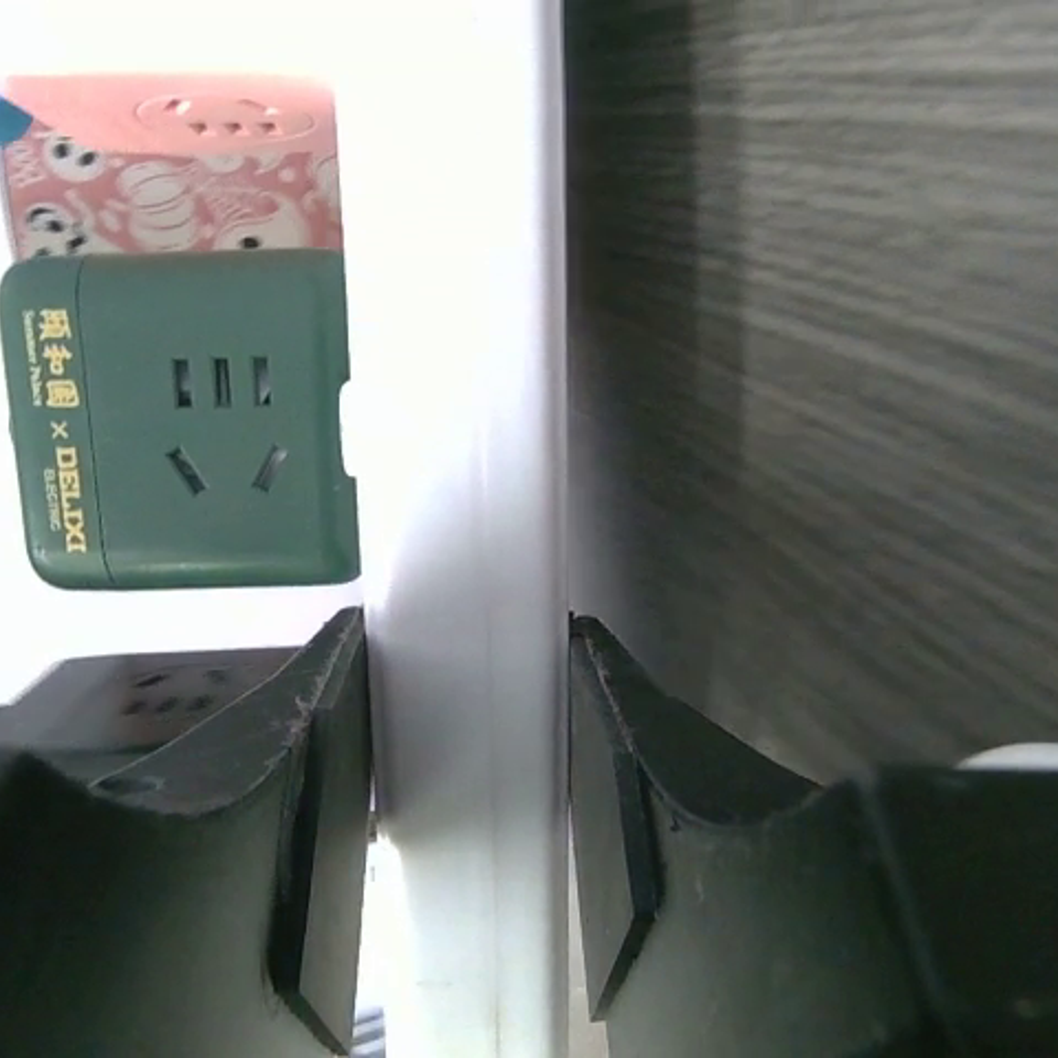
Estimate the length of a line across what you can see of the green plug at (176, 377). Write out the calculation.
Real size ≈ 5.7 cm
Edges: (172, 254), (183, 587)
Size in the image = √((183 − 172)² + (587 − 254)²) = 333 px
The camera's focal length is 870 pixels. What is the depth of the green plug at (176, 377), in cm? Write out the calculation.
Distance from the camera = focal length × real size / size in the image = 870 × 5.7 / 333 = 14.9 cm
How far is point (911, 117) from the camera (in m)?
0.09
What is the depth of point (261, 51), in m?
0.12
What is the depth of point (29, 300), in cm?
14.3
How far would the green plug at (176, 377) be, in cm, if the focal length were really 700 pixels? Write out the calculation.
Distance from the camera = focal length × real size / size in the image = 700 × 5.7 / 333 = 12.0 cm
